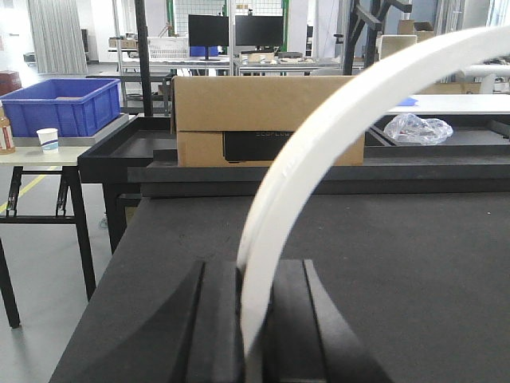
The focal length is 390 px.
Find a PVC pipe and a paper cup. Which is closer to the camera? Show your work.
PVC pipe: at (319, 136), depth ≈ 8.5 cm
Paper cup: at (47, 140), depth ≈ 136.5 cm
Compare the depths: 8.5 < 136.5
Closer to the camera: PVC pipe
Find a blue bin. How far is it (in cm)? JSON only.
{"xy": [60, 104], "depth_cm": 142.4}
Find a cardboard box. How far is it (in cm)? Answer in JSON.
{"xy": [271, 112], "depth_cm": 91.8}
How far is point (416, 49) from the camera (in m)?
0.087
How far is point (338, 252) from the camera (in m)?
0.732
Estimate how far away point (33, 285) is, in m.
1.777
